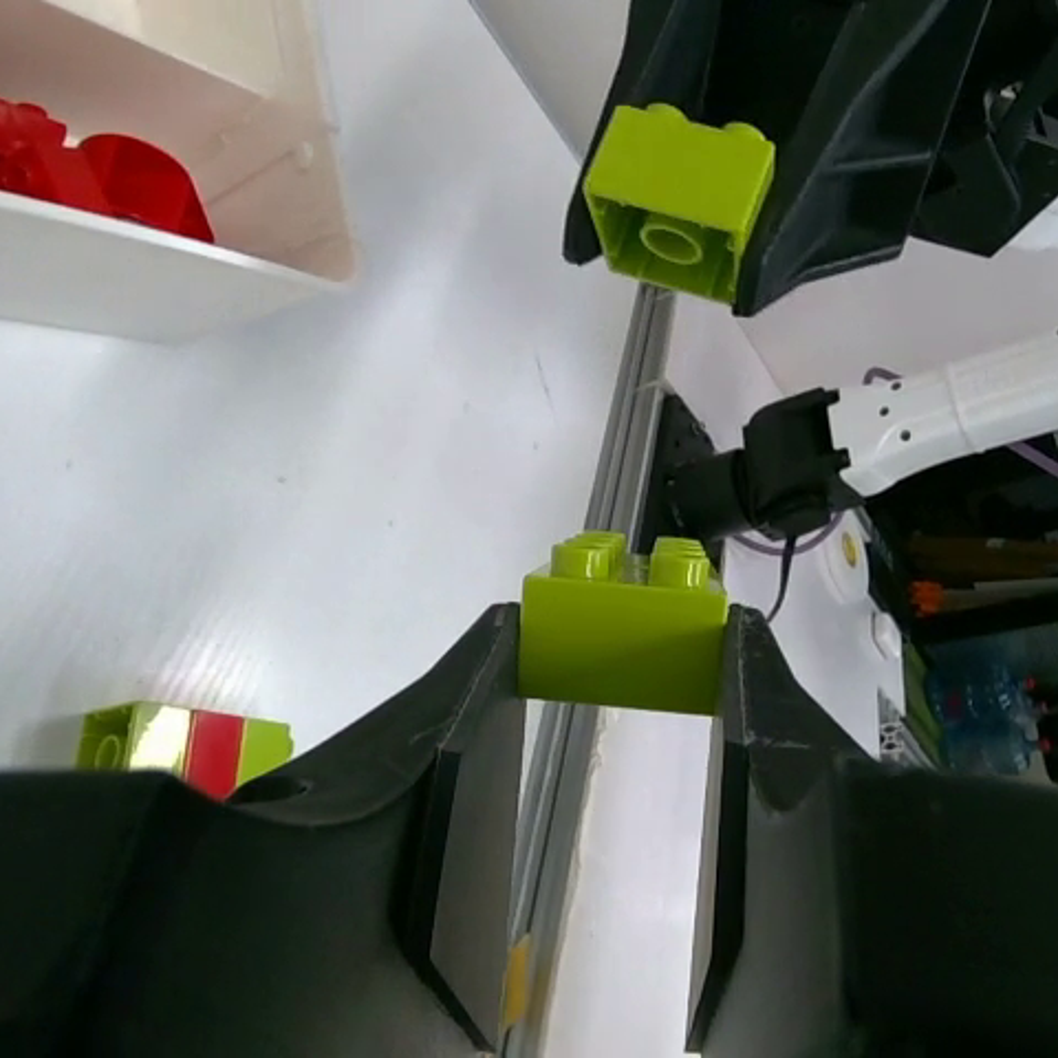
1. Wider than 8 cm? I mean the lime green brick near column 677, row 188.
nope
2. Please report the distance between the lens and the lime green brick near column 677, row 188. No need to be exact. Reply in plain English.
The z-distance from the camera to the lime green brick near column 677, row 188 is 16 cm.
